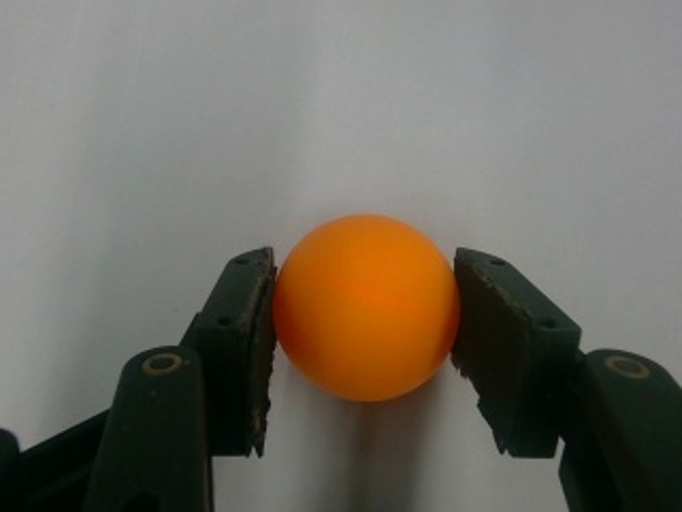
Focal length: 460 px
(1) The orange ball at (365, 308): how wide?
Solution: The estimated width of the orange ball at (365, 308) is 1.4 in.
